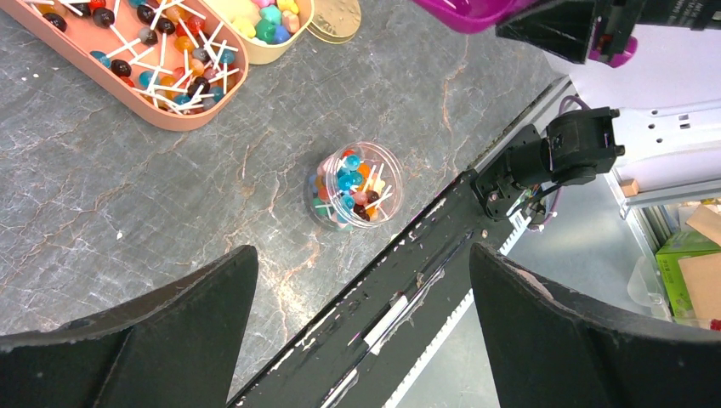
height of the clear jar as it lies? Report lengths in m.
As it sits, the clear jar is 0.06m tall.
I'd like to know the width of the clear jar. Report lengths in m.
The real-world width of the clear jar is close to 0.08m.
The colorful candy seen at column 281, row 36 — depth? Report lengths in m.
Seen from the camera, the colorful candy seen at column 281, row 36 lies at a depth of 0.37m.
